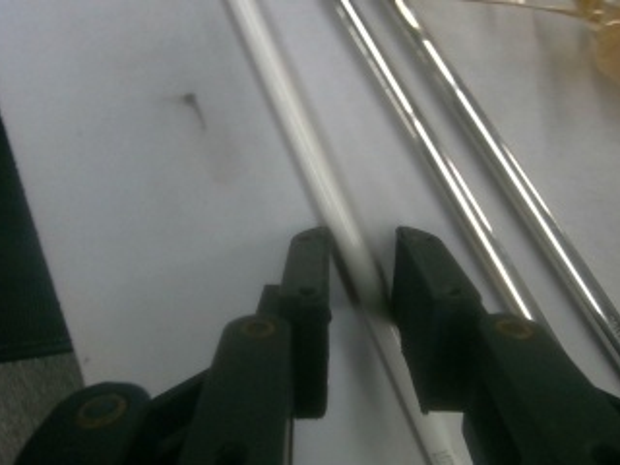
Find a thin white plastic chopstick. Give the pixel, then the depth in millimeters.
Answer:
(303, 146), 106 millimeters

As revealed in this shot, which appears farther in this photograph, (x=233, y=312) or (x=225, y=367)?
(x=233, y=312)

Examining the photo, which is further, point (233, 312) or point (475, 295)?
point (233, 312)

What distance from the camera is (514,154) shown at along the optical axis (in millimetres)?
107

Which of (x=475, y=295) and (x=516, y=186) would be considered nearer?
(x=475, y=295)

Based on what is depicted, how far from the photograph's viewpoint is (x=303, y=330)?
72mm

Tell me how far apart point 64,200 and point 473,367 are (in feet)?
0.332

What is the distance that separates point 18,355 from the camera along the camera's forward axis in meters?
0.269

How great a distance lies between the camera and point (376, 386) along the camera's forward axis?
11.6cm

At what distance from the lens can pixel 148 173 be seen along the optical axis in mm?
107

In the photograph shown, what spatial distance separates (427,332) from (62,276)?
0.092m

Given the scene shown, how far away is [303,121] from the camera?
0.346ft

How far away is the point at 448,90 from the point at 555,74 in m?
0.028

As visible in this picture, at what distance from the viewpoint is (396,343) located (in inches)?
4.49

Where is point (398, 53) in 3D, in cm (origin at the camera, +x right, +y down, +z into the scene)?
(2.2, -4.4, 10.3)

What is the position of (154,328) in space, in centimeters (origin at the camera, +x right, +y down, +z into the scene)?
(-4.1, 2.5, 11.3)

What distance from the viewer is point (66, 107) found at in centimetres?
10.4

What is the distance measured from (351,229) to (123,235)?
0.058 metres
